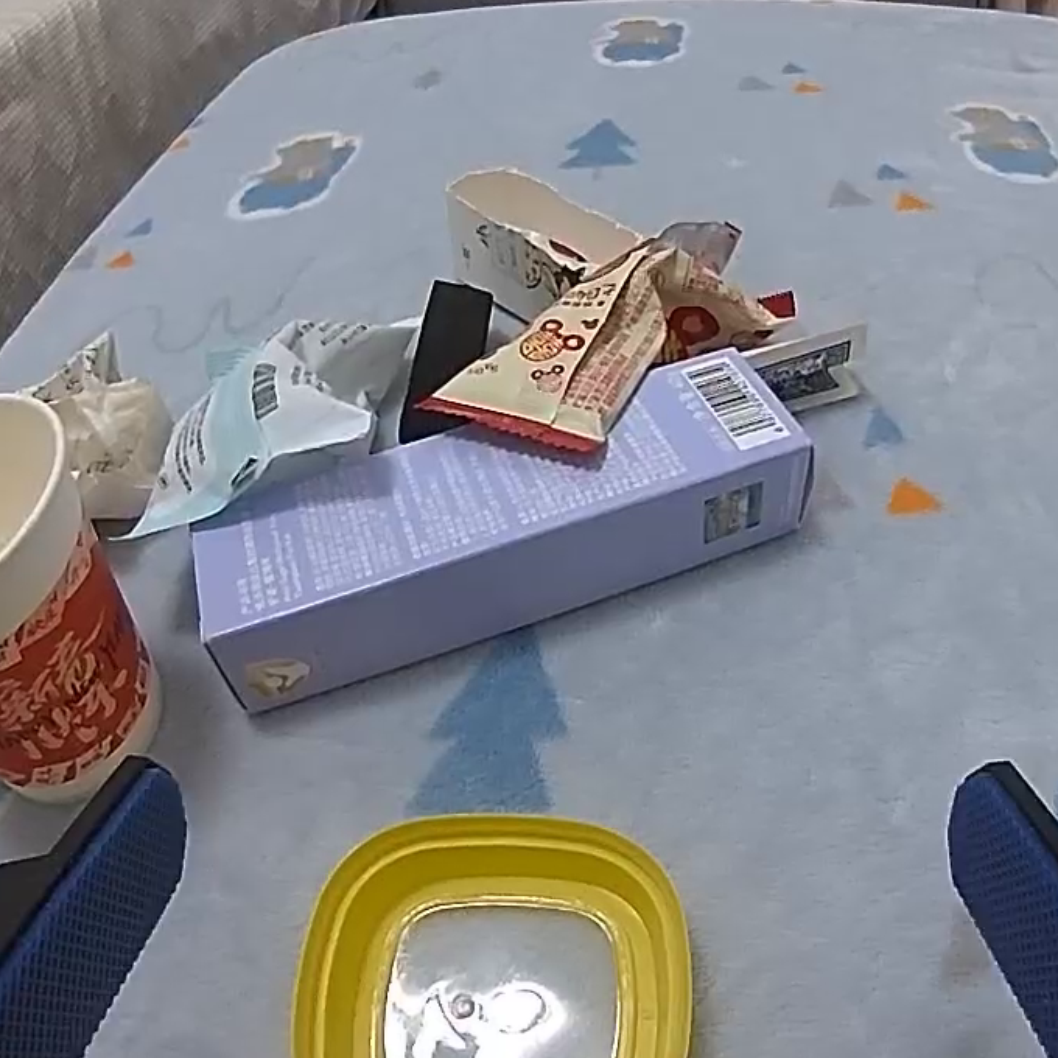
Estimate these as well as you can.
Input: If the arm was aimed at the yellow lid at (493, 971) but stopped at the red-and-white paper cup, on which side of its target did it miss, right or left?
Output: left
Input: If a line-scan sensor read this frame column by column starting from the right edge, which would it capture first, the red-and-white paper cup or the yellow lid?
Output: the yellow lid
